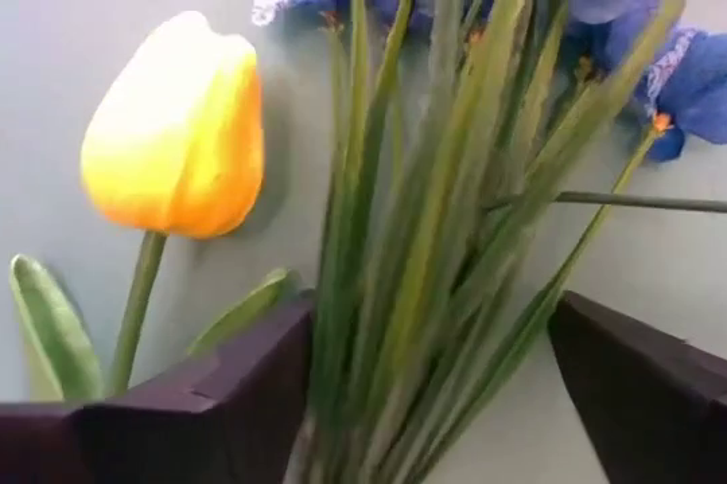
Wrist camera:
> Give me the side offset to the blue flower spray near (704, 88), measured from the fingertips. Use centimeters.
right by 5.2
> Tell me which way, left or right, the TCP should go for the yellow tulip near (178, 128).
left
